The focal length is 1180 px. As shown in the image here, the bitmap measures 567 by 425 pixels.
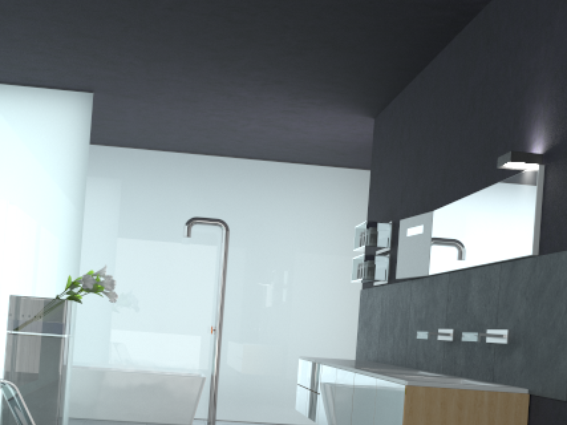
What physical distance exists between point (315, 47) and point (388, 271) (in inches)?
97.3

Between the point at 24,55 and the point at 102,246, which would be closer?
the point at 24,55

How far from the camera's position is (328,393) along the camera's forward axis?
32.0ft

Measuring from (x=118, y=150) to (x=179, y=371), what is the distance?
3.24 m

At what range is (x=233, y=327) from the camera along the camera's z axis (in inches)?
662

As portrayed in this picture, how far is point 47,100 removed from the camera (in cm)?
1304

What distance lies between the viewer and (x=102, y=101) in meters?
13.6

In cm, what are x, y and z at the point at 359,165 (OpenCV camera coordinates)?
(108, -67, 1694)

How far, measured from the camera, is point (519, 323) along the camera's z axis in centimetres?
701

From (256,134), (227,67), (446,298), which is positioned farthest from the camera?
(256,134)

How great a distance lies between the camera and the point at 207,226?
55.5 feet

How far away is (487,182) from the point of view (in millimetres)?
8149

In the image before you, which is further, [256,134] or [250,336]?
[250,336]

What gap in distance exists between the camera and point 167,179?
55.5ft

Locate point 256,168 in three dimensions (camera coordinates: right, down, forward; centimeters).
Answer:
(-38, -63, 1706)

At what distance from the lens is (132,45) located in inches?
426

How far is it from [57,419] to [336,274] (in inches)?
239

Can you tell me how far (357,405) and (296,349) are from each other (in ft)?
28.5

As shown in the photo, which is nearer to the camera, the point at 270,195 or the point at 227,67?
the point at 227,67

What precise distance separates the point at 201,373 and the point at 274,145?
11.4 ft

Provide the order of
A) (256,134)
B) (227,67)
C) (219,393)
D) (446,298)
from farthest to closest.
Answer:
1. (219,393)
2. (256,134)
3. (227,67)
4. (446,298)

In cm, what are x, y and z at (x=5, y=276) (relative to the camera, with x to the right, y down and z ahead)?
(-299, 70, 1282)

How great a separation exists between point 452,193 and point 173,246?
8.19m
